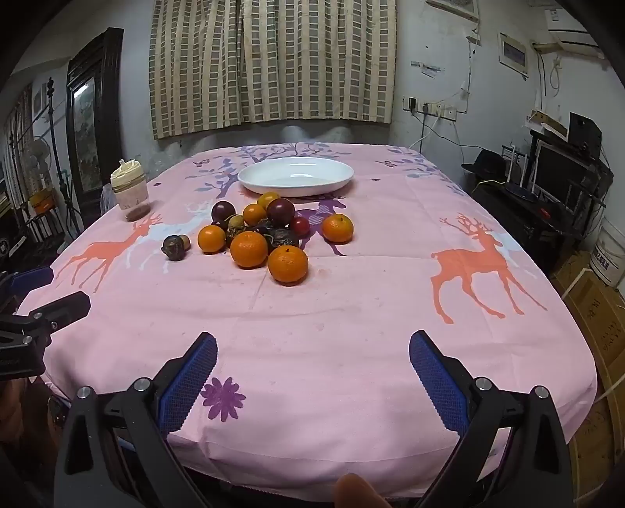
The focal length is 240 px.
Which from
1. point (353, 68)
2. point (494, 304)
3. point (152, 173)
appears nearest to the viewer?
point (494, 304)

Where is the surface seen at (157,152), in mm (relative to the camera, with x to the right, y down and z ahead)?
(-1070, -781, 1253)

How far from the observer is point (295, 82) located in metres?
1.00

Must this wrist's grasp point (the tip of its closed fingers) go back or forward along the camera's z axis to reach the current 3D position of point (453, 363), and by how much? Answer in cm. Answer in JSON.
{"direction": "back", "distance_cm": 5.3}

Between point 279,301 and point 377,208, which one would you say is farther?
point 377,208

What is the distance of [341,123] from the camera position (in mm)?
1160

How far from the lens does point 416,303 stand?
22.9cm

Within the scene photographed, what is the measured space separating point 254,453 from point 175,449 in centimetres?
6.3

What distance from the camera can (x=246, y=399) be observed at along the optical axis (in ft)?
0.47

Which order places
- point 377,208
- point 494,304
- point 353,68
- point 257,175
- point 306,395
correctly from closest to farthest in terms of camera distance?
point 306,395 → point 494,304 → point 377,208 → point 257,175 → point 353,68

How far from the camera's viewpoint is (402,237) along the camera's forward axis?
332 millimetres

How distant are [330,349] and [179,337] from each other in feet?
0.45

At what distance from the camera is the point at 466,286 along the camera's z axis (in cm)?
24.7

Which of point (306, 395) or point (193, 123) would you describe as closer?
point (306, 395)

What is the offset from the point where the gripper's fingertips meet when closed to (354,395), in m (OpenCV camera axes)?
(0.027, 0.054, 0.021)

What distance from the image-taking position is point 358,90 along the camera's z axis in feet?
3.04

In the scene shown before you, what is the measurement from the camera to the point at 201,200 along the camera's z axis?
46.3cm

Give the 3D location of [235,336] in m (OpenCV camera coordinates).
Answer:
(-0.068, 0.060, 0.193)

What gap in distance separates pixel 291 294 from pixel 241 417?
136mm

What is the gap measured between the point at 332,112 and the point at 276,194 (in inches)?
39.69

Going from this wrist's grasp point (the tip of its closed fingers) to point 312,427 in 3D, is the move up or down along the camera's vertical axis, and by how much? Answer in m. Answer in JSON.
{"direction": "down", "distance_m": 0.068}

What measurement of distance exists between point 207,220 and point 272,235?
0.17 m

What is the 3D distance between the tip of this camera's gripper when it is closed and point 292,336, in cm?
7.4

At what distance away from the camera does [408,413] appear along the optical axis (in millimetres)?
136

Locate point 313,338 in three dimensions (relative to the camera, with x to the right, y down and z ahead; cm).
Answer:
(-0.1, 6.0, 19.5)

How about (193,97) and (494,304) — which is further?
(193,97)

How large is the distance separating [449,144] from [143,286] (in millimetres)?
1549
